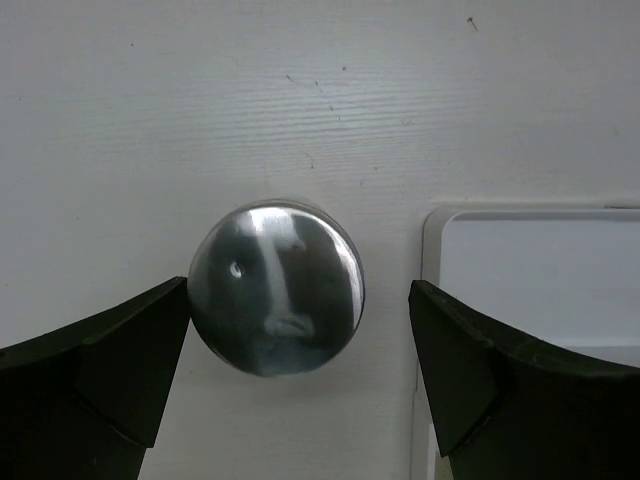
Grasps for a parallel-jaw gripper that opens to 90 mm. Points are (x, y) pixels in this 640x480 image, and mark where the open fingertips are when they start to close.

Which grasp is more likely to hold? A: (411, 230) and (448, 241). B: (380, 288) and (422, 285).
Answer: A

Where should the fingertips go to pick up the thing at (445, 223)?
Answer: [[410, 228], [452, 247]]

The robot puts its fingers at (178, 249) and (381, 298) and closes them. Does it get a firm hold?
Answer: Yes

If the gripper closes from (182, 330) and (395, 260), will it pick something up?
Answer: Yes

